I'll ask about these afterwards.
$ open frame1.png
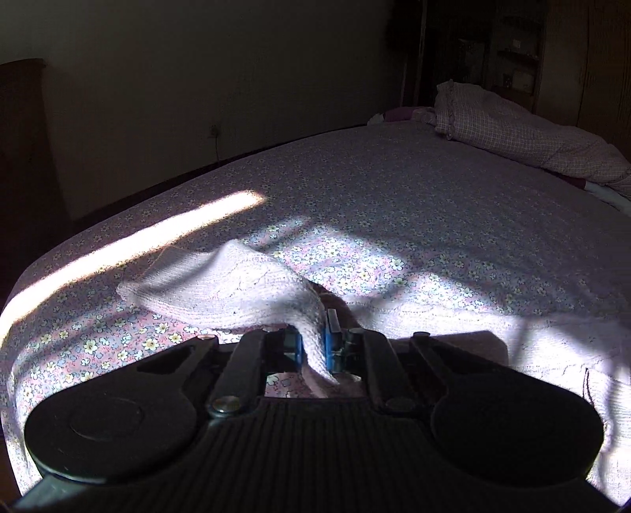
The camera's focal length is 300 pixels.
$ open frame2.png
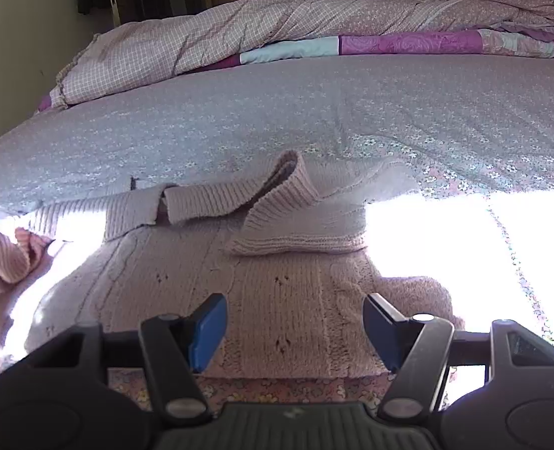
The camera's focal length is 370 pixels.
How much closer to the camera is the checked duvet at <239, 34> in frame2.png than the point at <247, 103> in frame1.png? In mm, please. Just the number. 536
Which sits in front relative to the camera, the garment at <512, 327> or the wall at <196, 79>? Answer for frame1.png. garment
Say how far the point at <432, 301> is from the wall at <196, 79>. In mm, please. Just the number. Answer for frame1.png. 1432
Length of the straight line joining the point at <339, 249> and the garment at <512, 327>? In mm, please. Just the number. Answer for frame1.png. 177
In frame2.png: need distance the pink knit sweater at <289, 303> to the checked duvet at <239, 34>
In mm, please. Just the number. 930
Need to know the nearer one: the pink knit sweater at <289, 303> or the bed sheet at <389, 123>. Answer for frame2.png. pink knit sweater
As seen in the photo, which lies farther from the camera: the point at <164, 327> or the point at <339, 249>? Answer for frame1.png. point at <339, 249>
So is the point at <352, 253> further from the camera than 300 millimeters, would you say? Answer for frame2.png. No
